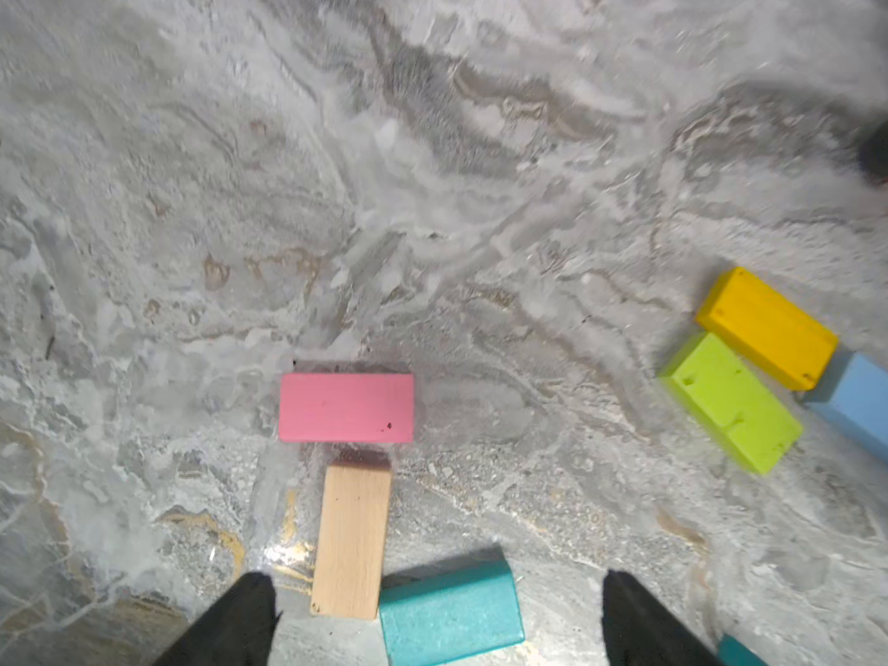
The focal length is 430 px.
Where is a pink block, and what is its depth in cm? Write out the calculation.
Pixel: (347, 408)
Endpoints: (279, 408), (414, 408)
Size in the image = 414 − 279 = 135 px
Real size ≈ 6.1 cm
Depth = focal length × real size / size in the image = 430 × 6.1 / 135 = 19.4 cm
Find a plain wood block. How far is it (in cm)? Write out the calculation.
Pixel: (353, 540)
Endpoints: (319, 530), (386, 538)
Size in the image = √((386 − 319)² + (538 − 530)²) = 67 px
Real size ≈ 3.0 cm
Depth = focal length × real size / size in the image = 430 × 3.0 / 67 = 19.3 cm
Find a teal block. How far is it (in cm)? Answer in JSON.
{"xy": [449, 620], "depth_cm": 19.4}
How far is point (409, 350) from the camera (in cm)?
21.7
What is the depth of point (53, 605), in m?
0.199
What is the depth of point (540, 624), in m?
0.207
